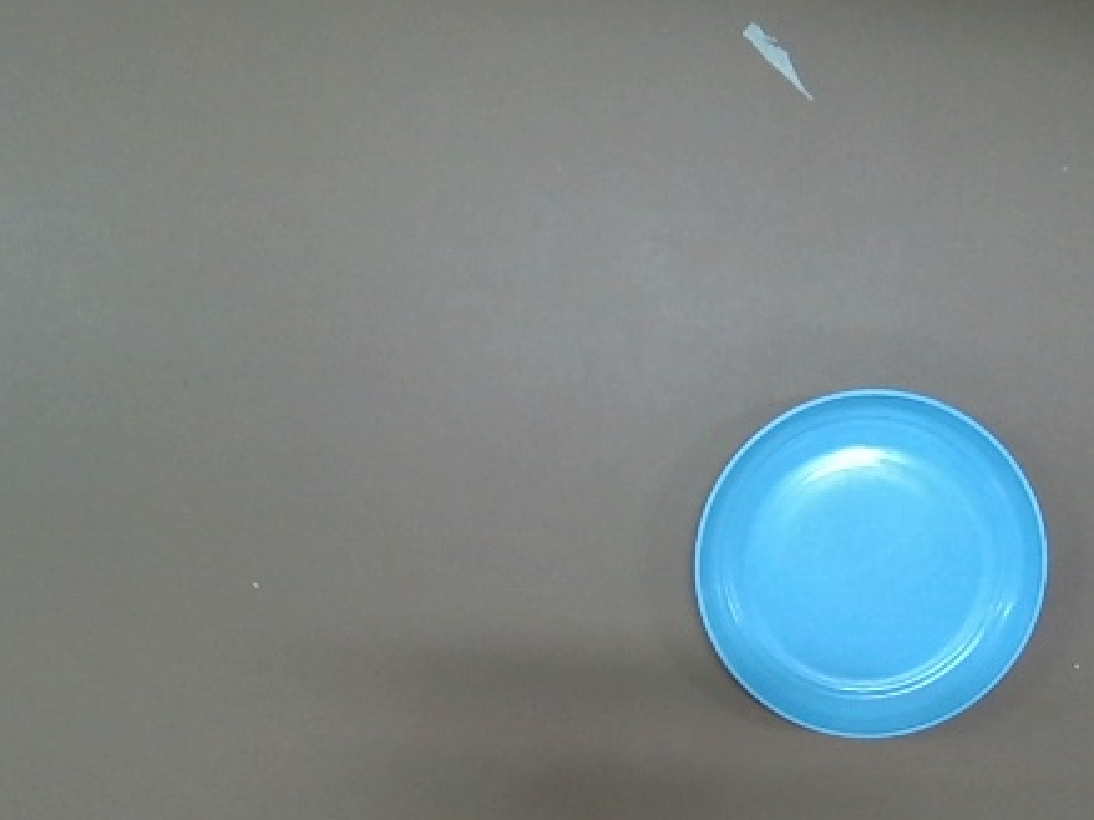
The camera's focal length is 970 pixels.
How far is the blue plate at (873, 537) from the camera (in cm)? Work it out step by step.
True span ~ 19.6 cm
Edge pixels: (696, 563), (1045, 563)
Apparent span = 1045 - 696 = 349 px
Depth = focal length * true span / apparent span = 970 * 19.6 / 349 = 54.5 cm
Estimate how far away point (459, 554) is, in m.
0.569
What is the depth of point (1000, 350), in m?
0.552
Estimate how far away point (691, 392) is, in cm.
55.8
